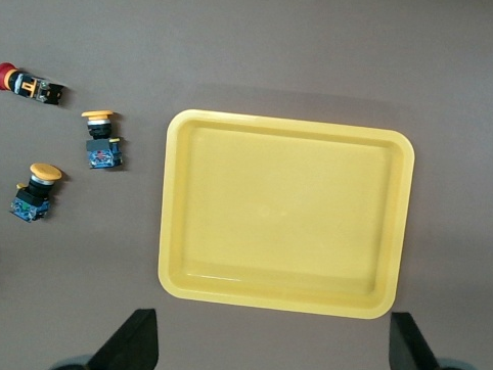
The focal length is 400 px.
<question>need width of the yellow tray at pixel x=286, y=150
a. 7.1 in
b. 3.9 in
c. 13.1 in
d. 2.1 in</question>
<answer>c.</answer>
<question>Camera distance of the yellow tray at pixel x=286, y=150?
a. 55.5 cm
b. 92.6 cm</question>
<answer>a.</answer>
